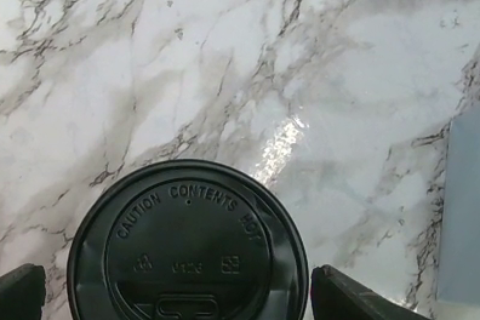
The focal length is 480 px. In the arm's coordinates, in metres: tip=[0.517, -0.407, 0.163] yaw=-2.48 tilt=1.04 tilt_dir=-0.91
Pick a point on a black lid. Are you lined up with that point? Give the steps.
Black lid: pixel (188, 272)
Going straight down, the gripper lands at: (178, 278)
Offset right in the image ≈ 0.003 m
Offset up in the image ≈ 0.003 m
Image right, in the arm's axes = (cos(yaw), sin(yaw)) = (cos(-2.48), sin(-2.48)) = (-0.789, -0.614)
Image up, in the arm's axes = (-sin(yaw), cos(yaw)) = (0.614, -0.789)
Move = offset right × image right + offset up × image up = 0.003 × (-0.789, -0.614) + 0.003 × (0.614, -0.789) = (-0.001, -0.004) m
New position = tip + move = (0.517, -0.407) + (-0.001, -0.004) = (0.516, -0.411) m
Distance to move = √((-0.001)² + (-0.004)²) = 0.004 m
Lined up (within 0.02 m)? 0.004 < 0.02, so yes
